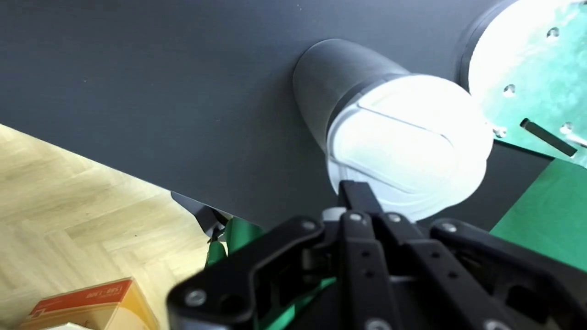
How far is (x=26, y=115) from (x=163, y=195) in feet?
3.059

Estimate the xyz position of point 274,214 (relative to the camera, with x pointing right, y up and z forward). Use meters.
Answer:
(-0.030, -0.067, 0.473)

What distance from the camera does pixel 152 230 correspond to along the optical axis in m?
1.345

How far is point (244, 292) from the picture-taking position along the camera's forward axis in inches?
3.49

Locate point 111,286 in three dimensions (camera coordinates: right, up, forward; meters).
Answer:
(-0.766, -0.498, 1.399)

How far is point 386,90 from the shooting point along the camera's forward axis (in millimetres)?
167

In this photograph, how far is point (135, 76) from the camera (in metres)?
0.378

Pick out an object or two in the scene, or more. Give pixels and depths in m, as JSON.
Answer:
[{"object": "floor", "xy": [82, 197], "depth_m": 1.262}]

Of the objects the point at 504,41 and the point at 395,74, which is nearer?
the point at 395,74

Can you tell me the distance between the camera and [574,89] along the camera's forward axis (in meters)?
0.403

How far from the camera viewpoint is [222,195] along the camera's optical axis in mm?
453

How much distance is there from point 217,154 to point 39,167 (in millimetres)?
1126

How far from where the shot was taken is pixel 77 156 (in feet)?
3.916

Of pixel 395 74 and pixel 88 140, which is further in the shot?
pixel 88 140

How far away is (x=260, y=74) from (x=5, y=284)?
1655 millimetres

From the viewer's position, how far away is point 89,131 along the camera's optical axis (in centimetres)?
40.1

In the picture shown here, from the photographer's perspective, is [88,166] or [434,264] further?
[88,166]

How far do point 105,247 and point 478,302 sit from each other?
1.545m
